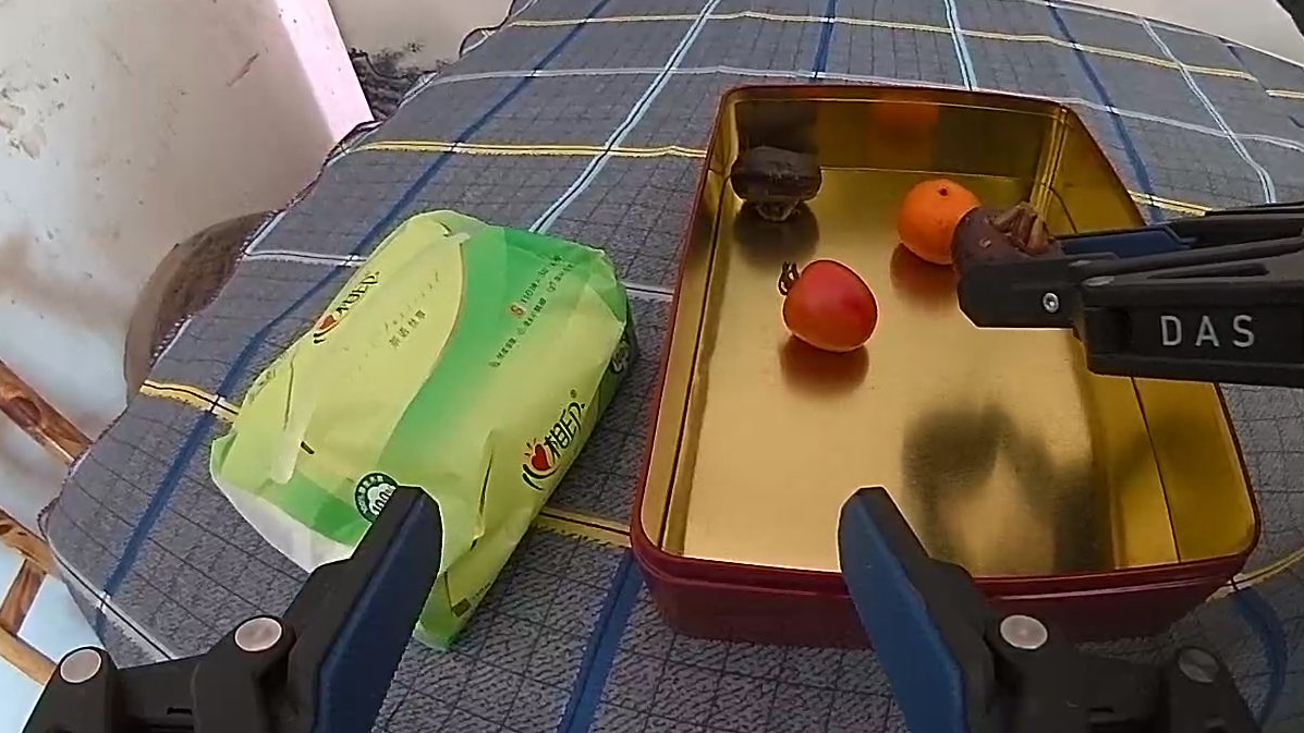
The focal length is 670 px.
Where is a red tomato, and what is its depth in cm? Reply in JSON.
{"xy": [828, 302], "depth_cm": 22.8}
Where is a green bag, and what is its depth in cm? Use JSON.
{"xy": [459, 370], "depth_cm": 19.0}
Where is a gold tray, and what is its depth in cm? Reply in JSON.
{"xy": [1022, 464], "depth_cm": 19.9}
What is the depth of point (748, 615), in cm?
15.9
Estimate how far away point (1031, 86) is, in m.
0.38
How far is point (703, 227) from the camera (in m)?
0.25
